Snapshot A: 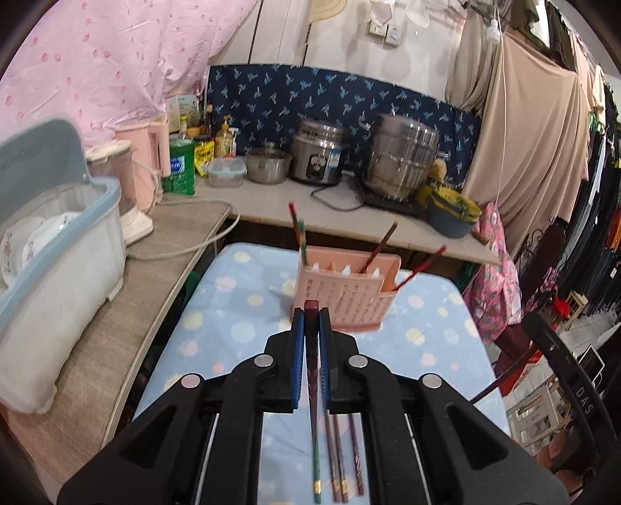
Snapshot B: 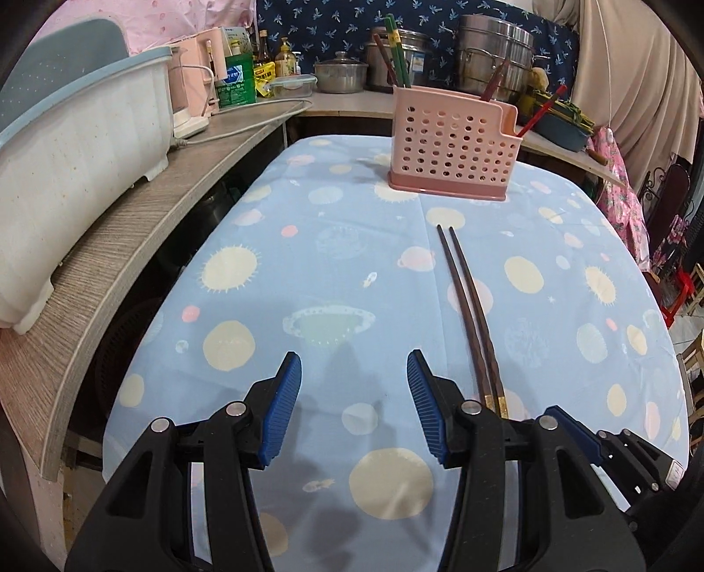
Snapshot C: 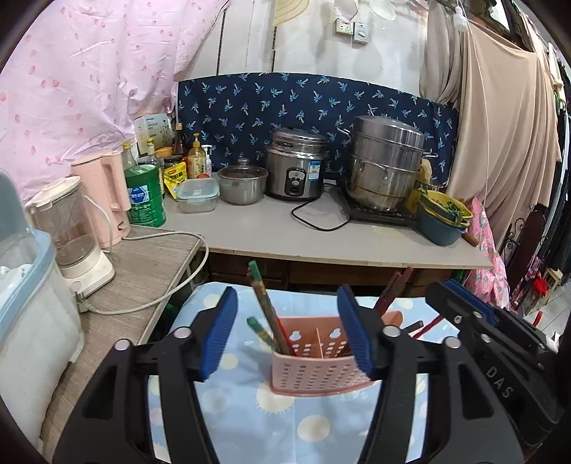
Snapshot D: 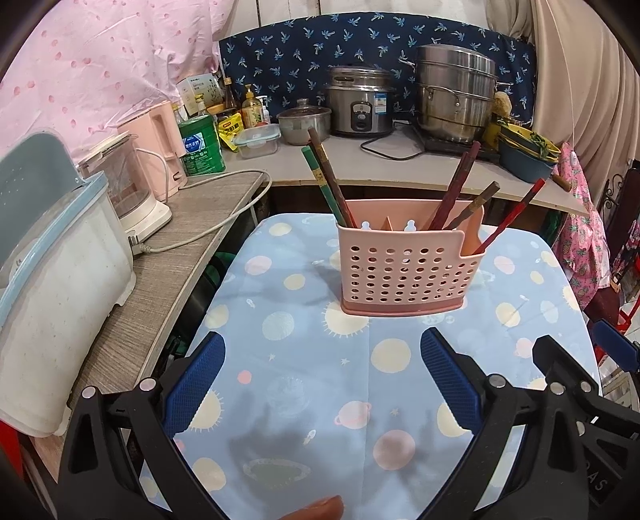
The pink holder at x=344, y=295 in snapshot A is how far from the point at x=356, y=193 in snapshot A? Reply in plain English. Roughly 709mm.
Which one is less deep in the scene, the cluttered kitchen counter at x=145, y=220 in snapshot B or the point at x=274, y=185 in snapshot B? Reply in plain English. Pretty sure it's the cluttered kitchen counter at x=145, y=220 in snapshot B.
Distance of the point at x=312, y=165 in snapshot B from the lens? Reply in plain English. Approximately 410mm.
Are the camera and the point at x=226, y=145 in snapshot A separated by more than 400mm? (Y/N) Y
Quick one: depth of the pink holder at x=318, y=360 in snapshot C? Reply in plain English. About 212mm from the camera.
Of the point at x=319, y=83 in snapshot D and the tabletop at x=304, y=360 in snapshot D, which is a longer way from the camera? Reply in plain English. That's the point at x=319, y=83 in snapshot D.
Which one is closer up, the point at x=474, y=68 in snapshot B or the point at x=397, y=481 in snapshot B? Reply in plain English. The point at x=397, y=481 in snapshot B, it seems.
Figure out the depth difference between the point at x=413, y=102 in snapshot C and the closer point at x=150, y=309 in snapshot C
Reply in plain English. About 483mm.
